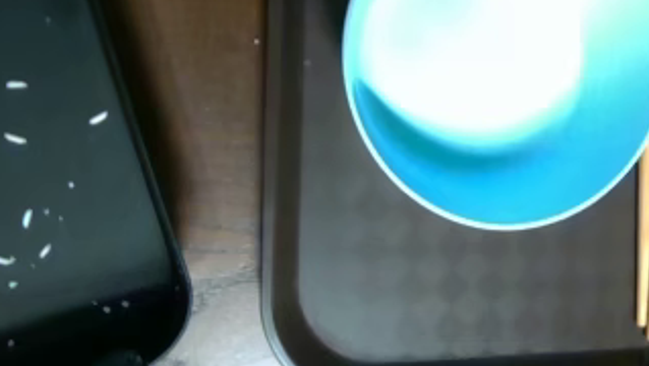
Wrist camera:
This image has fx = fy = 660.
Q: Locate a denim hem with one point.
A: not in this picture
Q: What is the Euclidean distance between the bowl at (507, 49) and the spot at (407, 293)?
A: 4.3 inches
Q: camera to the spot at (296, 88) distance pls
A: 10.1 inches
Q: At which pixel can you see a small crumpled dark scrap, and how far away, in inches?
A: not in this picture
